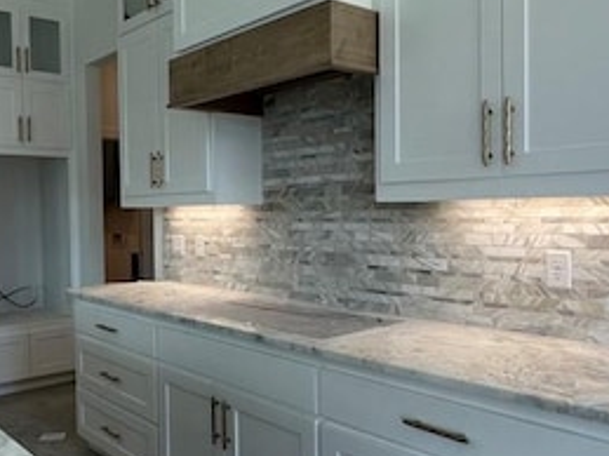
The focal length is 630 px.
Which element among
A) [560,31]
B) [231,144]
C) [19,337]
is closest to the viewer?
[560,31]

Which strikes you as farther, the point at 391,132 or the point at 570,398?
the point at 391,132

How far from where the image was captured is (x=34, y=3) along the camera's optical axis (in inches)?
170

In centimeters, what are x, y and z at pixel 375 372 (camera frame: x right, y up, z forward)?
(18, -41, 185)

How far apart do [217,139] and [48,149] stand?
2.04 meters

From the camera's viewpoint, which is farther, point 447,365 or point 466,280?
point 466,280

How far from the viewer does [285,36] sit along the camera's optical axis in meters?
2.20

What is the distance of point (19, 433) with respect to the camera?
3.56m

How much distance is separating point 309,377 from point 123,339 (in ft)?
4.06

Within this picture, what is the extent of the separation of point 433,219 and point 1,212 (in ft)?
12.2

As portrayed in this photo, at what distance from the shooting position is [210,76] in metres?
2.51

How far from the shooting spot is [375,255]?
260cm

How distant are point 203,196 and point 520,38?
1587 mm

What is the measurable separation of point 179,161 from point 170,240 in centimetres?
77

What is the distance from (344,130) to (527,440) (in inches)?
58.7

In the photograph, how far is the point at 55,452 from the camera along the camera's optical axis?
3.31m

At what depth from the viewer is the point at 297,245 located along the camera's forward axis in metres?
2.93

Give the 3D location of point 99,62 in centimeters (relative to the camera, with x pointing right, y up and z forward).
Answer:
(-150, 120, 440)

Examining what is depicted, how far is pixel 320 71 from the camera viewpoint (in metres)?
2.16

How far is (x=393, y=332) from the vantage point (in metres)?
2.22

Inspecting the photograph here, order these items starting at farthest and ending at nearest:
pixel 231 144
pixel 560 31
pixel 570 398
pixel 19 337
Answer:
pixel 19 337
pixel 231 144
pixel 560 31
pixel 570 398

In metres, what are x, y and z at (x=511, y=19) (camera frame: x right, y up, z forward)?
(0.54, 0.57, 1.85)

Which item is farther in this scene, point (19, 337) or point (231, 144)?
point (19, 337)
